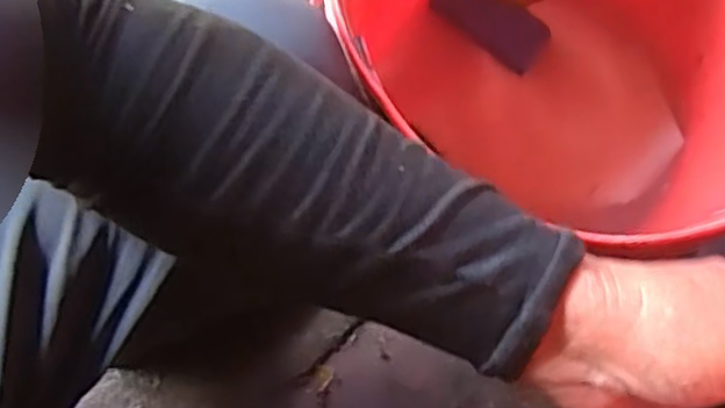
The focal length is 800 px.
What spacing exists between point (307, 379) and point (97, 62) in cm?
50.4

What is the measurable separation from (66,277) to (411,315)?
0.575 feet

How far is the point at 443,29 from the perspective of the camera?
2.358 ft

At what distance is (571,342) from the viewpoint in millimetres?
291

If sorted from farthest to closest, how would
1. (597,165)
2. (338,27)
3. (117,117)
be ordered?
(597,165) → (338,27) → (117,117)

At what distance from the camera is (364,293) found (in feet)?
0.99

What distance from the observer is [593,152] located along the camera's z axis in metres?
0.68

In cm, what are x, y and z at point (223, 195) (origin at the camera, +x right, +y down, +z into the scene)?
(-4.9, -0.3, 28.4)

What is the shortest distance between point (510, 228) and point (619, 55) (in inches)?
17.47

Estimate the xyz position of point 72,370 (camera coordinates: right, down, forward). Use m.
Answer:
(-0.144, 0.083, 0.402)

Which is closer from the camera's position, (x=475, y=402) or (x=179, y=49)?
(x=179, y=49)

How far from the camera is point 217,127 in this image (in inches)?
11.05

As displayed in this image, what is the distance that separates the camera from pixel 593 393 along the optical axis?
302mm

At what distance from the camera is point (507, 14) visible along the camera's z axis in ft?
2.31

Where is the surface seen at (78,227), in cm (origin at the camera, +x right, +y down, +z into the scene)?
(-12.9, 1.1, 36.9)

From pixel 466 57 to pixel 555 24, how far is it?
0.273 feet

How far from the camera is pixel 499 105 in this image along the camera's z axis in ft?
2.30

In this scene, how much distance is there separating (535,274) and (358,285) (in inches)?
2.59

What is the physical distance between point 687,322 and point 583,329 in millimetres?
38

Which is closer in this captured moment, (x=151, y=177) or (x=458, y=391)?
(x=151, y=177)

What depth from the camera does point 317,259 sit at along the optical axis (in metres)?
0.29

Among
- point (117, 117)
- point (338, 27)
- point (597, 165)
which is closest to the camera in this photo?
point (117, 117)

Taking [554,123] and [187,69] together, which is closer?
[187,69]
